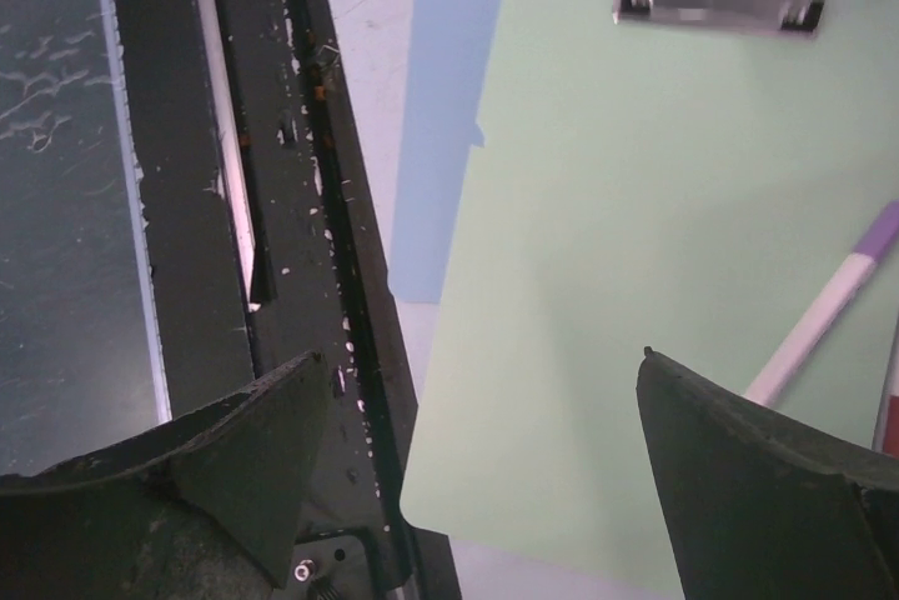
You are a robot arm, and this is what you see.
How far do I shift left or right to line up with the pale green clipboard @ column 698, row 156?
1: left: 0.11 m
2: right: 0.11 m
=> 2
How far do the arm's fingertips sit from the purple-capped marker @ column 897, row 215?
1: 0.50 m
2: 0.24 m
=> 2
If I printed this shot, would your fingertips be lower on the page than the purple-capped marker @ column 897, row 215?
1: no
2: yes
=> 2
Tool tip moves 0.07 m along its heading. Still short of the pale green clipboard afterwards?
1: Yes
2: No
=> 1
